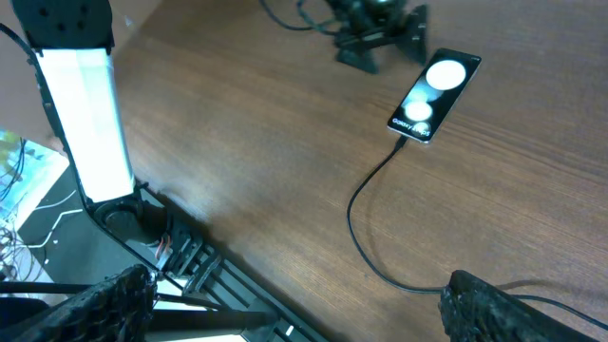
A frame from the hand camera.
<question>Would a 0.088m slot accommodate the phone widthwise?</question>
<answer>Yep.</answer>
